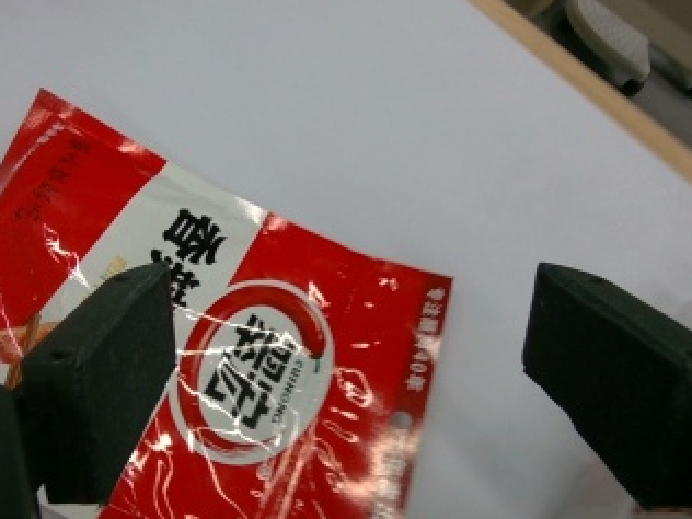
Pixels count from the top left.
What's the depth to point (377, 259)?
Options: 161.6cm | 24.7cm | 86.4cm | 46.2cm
24.7cm
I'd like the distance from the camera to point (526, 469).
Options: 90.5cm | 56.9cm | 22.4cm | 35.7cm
22.4cm
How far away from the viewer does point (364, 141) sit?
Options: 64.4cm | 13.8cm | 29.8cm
29.8cm
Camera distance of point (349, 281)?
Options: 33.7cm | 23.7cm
23.7cm
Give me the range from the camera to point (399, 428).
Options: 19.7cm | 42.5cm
19.7cm
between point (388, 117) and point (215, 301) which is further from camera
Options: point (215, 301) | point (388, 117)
point (388, 117)
